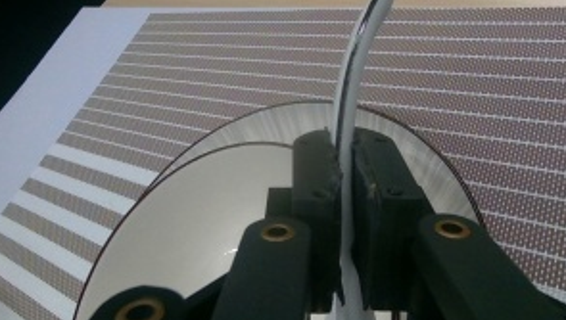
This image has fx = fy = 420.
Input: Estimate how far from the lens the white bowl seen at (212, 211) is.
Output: Somewhere near 7.0 inches.
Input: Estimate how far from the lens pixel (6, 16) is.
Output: Somewhere near 19.7 inches.
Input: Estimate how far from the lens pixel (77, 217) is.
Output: Somewhere near 11.7 inches.
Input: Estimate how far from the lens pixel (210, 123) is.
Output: Somewhere near 11.4 inches.
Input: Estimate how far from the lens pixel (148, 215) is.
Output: Somewhere near 6.6 inches.
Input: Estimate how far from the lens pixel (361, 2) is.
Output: Somewhere near 12.7 inches.
